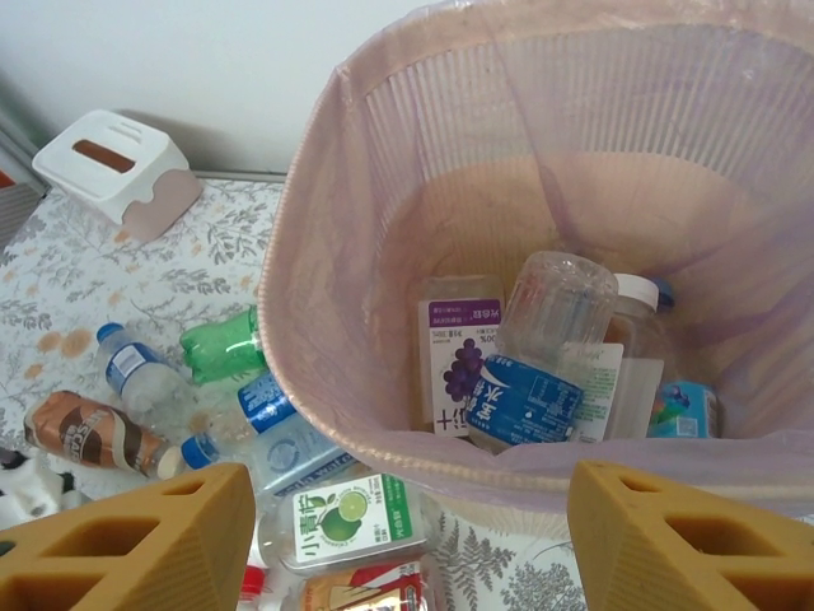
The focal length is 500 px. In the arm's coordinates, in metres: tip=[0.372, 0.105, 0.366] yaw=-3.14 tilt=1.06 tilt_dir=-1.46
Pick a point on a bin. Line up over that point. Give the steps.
Bin: pixel (383, 448)
Going straight down, the gripper lands at: (497, 600)
Gap right in the picture ≈ -0.018 m
Gap up in the picture ≈ 0.024 m
Picture right, in the arm's axes = (cos(yaw), sin(yaw)) = (cos(-3.14), sin(-3.14)) = (-1.000, -0.002)
Picture up, in the arm's axes = (-sin(yaw), cos(yaw)) = (0.002, -1.000)
Move = gap right · picture right + gap up · picture up = -0.018 · (-1.000, -0.002) + 0.024 · (0.002, -1.000) = (0.018, -0.024) m
Goal = tip + move = (0.372, 0.105) + (0.018, -0.024) = (0.390, 0.081) m
Distance to move = √(0.018² + (-0.024)²) = 0.030 m
Lined up before the move (within 0.02 m)? 0.030 ≥ 0.02, so no
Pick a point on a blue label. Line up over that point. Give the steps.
Blue label: pixel (528, 399)
Going straight down, the gripper lands at: (497, 600)
Gap right in the picture ≈ 0.034 m
Gap up in the picture ≈ 0.092 m
Picture right, in the arm's axes = (cos(yaw), sin(yaw)) = (cos(-3.14), sin(-3.14)) = (-1.000, -0.002)
Picture up, in the arm's axes = (-sin(yaw), cos(yaw)) = (0.002, -1.000)
Move = gap right · picture right + gap up · picture up = 0.034 · (-1.000, -0.002) + 0.092 · (0.002, -1.000) = (-0.034, -0.092) m
Goal = tip + move = (0.372, 0.105) + (-0.034, -0.092) = (0.338, 0.013) m
Distance to move = √((-0.034)² + (-0.092)²) = 0.098 m
Lined up before the move (within 0.02 m)? 0.098 ≥ 0.02, so no
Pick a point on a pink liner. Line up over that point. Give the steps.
Pink liner: pixel (383, 191)
Going straight down, the gripper lands at: (497, 600)
Gap right in the picture ≈ -0.038 m
Gap up in the picture ≈ 0.200 m
Picture right, in the arm's axes = (cos(yaw), sin(yaw)) = (cos(-3.14), sin(-3.14)) = (-1.000, -0.002)
Picture up, in the arm's axes = (-sin(yaw), cos(yaw)) = (0.002, -1.000)
Move = gap right · picture right + gap up · picture up = -0.038 · (-1.000, -0.002) + 0.200 · (0.002, -1.000) = (0.038, -0.200) m
Goal = tip + move = (0.372, 0.105) + (0.038, -0.200) = (0.410, -0.095) m
Distance to move = √(0.038² + (-0.200)²) = 0.204 m
Lined up before the move (within 0.02 m)? 0.204 ≥ 0.02, so no
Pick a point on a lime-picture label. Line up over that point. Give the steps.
Lime-picture label: pixel (333, 525)
Going straight down, the gripper lands at: (497, 600)
Gap right in the picture ≈ -0.120 m
Gap up in the picture ≈ 0.050 m
Picture right, in the arm's axes = (cos(yaw), sin(yaw)) = (cos(-3.14), sin(-3.14)) = (-1.000, -0.002)
Picture up, in the arm's axes = (-sin(yaw), cos(yaw)) = (0.002, -1.000)
Move = gap right · picture right + gap up · picture up = -0.120 · (-1.000, -0.002) + 0.050 · (0.002, -1.000) = (0.120, -0.050) m
Goal = tip + move = (0.372, 0.105) + (0.120, -0.050) = (0.492, 0.055) m
Distance to move = √(0.120² + (-0.050)²) = 0.130 m
Lined up before the move (within 0.02 m)? 0.130 ≥ 0.02, so no
